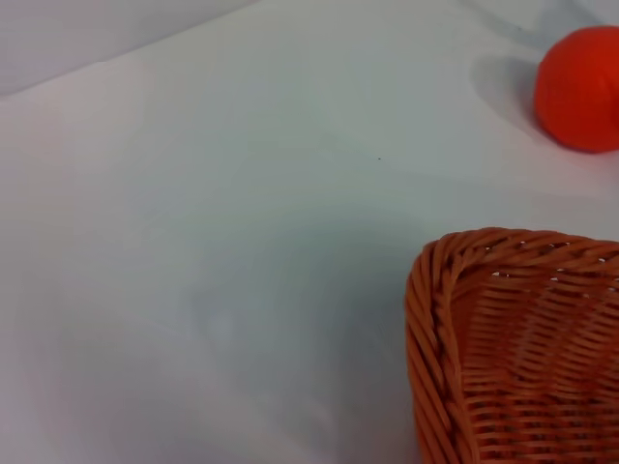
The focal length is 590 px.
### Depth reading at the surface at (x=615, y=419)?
It's 0.278 meters away.

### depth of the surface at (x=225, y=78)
Roughly 0.388 meters from the viewpoint.

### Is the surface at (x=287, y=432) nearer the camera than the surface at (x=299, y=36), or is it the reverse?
Looks like the surface at (x=287, y=432).

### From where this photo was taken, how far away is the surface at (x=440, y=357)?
It's about 0.198 meters away.

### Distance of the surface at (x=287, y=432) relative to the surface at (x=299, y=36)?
Around 0.280 meters.

